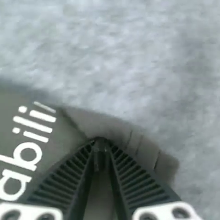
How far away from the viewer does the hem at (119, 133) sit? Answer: 0.116m.
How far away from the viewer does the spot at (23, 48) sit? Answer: 0.112m.
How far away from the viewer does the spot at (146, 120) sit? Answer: 0.121m.
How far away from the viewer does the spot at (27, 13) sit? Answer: 0.112m.
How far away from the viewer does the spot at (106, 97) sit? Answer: 0.118m.
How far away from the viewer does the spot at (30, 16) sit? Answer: 0.113m.
